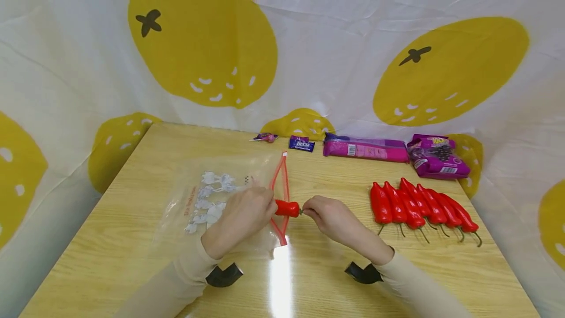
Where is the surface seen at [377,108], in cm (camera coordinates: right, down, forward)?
(27.7, -16.2, 60.2)

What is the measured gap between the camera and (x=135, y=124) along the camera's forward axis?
1.887 feet

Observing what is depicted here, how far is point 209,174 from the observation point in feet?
1.747

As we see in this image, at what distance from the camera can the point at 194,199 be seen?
19.51 inches

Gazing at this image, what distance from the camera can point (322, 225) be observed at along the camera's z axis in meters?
0.373

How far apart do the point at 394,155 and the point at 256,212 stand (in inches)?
21.84

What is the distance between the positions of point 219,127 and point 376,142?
1.721ft

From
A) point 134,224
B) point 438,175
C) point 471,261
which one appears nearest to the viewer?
point 134,224

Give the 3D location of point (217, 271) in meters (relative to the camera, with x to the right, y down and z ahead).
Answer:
(-0.106, 0.203, 0.328)

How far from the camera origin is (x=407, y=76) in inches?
20.63

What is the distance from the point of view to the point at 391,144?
701 millimetres

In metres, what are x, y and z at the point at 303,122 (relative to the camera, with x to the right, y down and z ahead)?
(0.062, -0.126, 0.649)

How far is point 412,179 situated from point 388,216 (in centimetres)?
22.5

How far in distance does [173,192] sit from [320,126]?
462 millimetres

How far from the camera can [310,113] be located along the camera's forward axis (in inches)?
24.16

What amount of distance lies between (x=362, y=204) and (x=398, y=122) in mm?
311

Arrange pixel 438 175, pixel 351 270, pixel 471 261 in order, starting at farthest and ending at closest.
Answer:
pixel 438 175
pixel 471 261
pixel 351 270

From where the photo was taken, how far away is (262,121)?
639 mm

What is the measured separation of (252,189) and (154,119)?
48.0 centimetres

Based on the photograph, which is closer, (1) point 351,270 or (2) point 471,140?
(1) point 351,270

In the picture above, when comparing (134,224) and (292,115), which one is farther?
(292,115)

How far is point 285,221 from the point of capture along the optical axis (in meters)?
0.423

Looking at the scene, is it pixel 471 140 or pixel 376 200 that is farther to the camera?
pixel 471 140
